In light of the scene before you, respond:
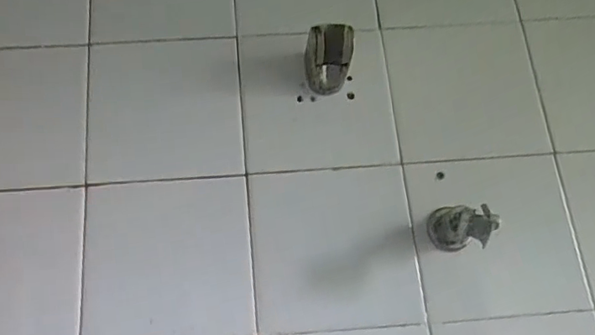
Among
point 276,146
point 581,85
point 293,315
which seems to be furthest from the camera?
point 581,85

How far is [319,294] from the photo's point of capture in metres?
0.46

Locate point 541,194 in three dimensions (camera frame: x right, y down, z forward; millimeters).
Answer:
(229, 26, 505)

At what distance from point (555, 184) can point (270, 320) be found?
29.7 centimetres

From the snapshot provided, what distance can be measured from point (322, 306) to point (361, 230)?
76 millimetres

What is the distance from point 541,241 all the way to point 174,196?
0.35m

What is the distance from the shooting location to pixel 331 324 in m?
0.46

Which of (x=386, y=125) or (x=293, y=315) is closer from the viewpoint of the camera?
(x=293, y=315)

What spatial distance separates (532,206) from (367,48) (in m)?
0.22

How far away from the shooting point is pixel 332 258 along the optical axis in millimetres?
471

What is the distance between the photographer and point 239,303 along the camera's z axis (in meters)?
0.49

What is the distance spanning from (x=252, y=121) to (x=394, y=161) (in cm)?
14.2

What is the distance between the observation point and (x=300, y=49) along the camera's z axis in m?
0.55

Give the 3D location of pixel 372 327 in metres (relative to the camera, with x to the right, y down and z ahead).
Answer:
(0.065, 0.140, 0.456)

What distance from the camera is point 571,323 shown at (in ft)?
1.54

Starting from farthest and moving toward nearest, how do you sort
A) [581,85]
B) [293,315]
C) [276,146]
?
[581,85] > [276,146] > [293,315]

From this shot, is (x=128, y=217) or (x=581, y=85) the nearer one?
(x=128, y=217)

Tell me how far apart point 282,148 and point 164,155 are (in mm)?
197

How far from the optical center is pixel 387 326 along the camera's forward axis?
456 mm

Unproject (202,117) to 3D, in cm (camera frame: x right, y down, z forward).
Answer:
(-11.7, -6.2, 64.2)

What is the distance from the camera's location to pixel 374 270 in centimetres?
47.1

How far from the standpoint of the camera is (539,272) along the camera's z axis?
485mm
